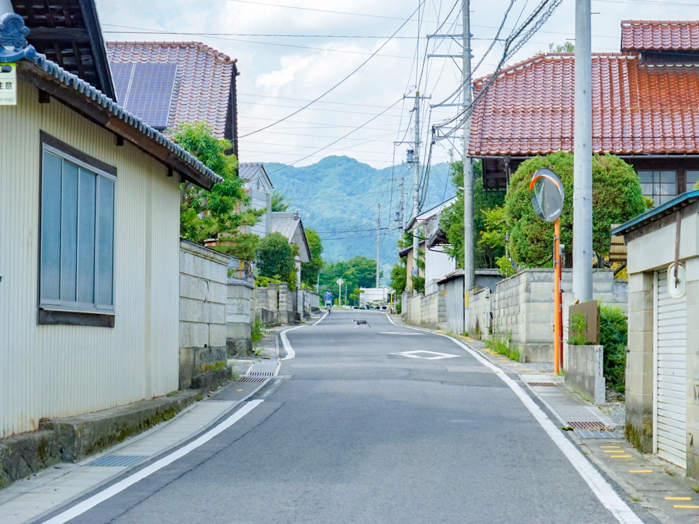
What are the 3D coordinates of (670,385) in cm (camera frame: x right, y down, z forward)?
(315, 122, 831)

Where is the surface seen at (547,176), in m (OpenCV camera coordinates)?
(3.63, -1.57, 15.45)

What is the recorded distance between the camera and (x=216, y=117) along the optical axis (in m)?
28.7

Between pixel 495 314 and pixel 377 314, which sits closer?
pixel 495 314

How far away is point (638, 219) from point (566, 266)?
1297 cm

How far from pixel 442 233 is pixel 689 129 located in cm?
1658

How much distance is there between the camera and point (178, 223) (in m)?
13.1

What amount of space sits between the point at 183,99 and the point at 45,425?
2325 centimetres

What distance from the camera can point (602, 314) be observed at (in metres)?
13.9

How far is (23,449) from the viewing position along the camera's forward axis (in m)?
7.45

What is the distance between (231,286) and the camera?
20.2 m

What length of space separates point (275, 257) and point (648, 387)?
128 ft

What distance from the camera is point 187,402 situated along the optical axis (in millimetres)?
12104

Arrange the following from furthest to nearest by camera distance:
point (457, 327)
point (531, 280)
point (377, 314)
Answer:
point (377, 314) → point (457, 327) → point (531, 280)

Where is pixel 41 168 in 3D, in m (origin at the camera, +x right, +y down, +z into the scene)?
(-3.07, -0.93, 8.40)

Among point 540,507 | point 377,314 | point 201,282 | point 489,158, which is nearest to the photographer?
point 540,507

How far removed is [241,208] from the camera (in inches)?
1563

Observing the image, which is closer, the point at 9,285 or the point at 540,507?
the point at 540,507

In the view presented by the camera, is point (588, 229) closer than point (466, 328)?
Yes

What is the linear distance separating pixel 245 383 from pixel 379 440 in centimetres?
599

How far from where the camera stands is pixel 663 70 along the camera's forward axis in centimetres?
3060

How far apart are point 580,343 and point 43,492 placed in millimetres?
9032

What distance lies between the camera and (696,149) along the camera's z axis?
26.5 metres
